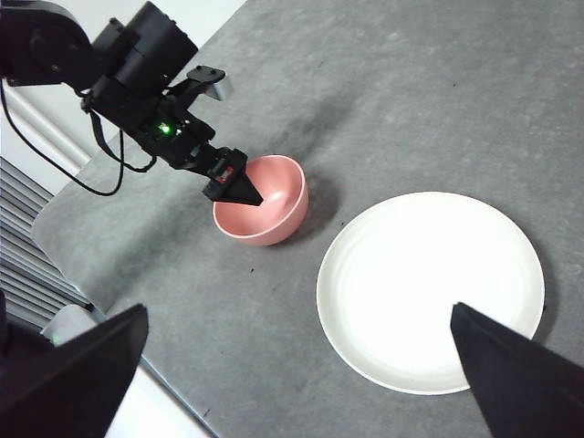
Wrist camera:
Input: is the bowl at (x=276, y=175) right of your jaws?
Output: no
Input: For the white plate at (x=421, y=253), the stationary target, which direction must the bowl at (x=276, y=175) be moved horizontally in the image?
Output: right
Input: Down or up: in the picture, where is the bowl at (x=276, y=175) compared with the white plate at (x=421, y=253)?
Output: up
